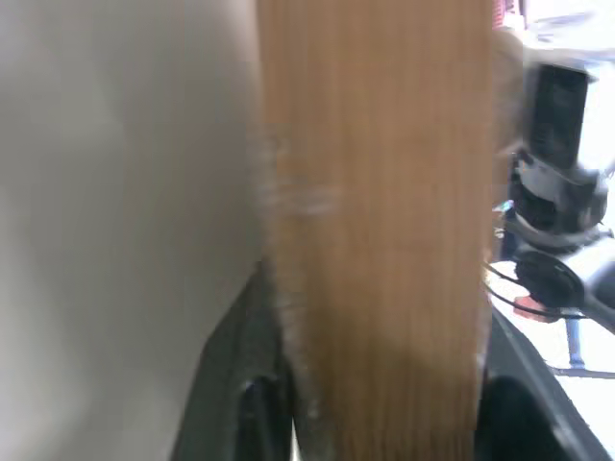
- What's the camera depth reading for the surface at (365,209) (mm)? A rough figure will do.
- 57 mm
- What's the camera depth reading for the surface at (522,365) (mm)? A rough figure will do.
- 60 mm
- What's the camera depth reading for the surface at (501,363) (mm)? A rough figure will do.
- 60 mm
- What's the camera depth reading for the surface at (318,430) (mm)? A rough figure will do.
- 65 mm
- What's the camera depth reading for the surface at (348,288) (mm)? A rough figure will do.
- 58 mm
